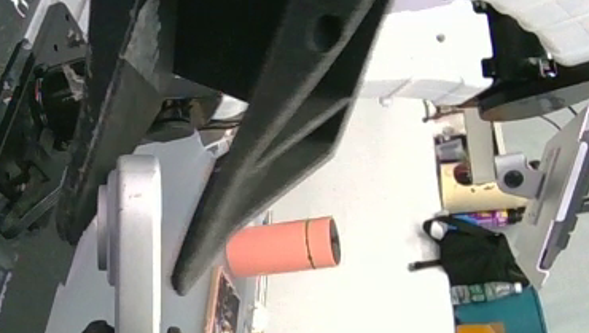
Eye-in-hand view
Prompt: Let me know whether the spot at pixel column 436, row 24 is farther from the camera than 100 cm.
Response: No

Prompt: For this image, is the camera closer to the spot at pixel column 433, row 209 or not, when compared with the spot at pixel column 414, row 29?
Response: No

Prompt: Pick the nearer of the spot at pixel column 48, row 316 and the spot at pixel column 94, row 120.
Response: Should be the spot at pixel column 94, row 120.

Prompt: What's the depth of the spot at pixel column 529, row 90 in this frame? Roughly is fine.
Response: Somewhere near 52 cm.

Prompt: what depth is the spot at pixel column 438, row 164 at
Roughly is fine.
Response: Approximately 306 cm.

